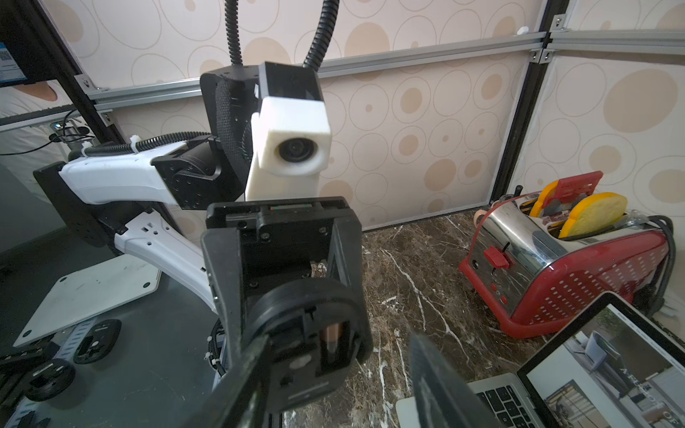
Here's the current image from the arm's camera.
<question>Does the TCP fall short of the copper-coloured battery near <329, 335> after 0.03 m along its heading?</question>
<answer>No.</answer>
<question>What is the lateral distance, with direction, from the gripper tips to the copper-coloured battery near <329, 335>? Give it in meters.</question>
<answer>Left: 0.006 m.</answer>
